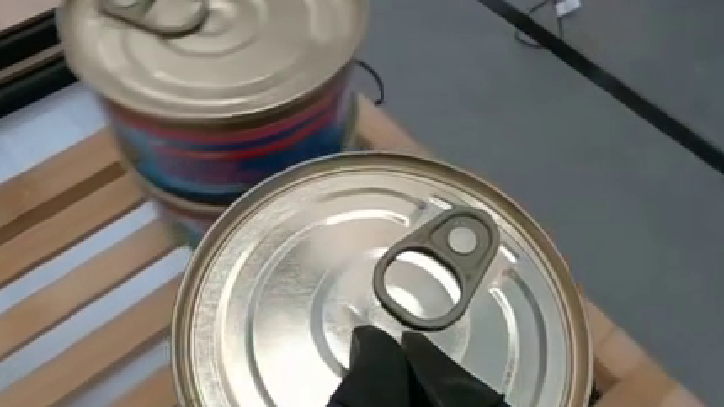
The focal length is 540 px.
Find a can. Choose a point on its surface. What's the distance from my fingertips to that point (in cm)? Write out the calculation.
Where the fingertips would meet: at (400, 351), depth: about 10.9 cm
Can: at (211, 39), depth: about 15.4 cm
Ahead = object depth - fingertip depth = 15.4 - 10.9 = 4.5 cm
Right of the fingertips: about -5.0 cm
Down from the fingertips: about -8.1 cm
Total distance = sqrt(ahead^2 + right^2 + down^2) = sqrt(4.5^2 + (-5.0)^2 + (-8.1)^2) = 10.5 cm
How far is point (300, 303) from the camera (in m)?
0.131
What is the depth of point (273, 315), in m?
0.129
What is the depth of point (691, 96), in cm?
168.5
